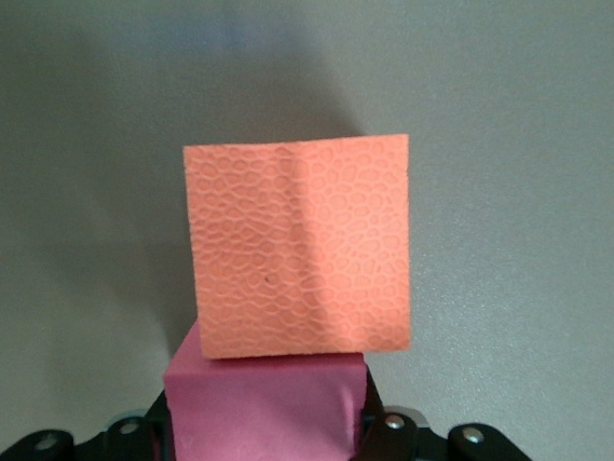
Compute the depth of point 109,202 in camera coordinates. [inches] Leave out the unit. 7
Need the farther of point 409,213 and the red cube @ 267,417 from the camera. point 409,213
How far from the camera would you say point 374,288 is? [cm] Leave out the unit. 11
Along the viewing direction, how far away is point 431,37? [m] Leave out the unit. 0.16
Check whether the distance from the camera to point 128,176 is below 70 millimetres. No
